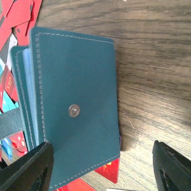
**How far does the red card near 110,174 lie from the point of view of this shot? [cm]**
16.2 cm.

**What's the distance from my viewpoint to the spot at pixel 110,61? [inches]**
4.9 in.

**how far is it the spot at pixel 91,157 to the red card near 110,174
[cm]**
5.7 cm.

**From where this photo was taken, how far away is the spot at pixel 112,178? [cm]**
16.0 cm.

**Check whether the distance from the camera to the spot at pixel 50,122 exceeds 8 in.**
No.

